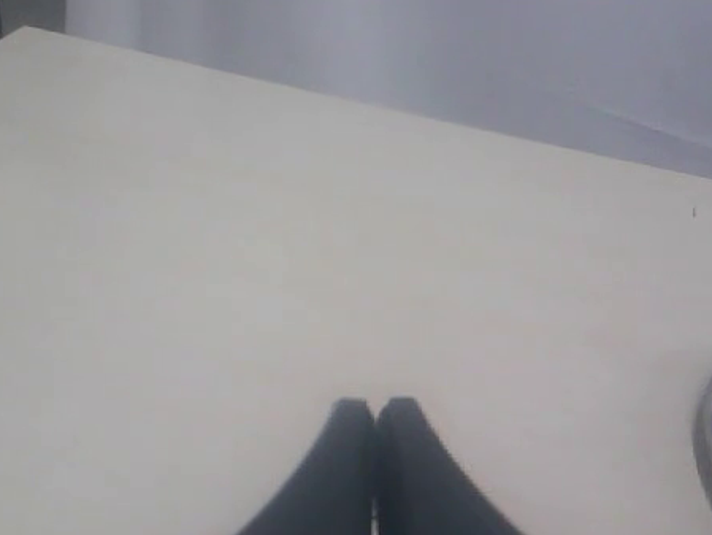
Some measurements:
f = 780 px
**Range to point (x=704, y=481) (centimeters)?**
Approx. 36.6 centimeters.

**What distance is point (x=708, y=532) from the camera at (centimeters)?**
Approx. 34.3 centimeters.

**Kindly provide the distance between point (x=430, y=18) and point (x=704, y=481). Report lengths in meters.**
Approx. 0.705 meters.

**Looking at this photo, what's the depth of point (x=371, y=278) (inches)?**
Approx. 18.2 inches.

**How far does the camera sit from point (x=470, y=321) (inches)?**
Approx. 17.5 inches.

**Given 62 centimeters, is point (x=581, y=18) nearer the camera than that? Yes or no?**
No.

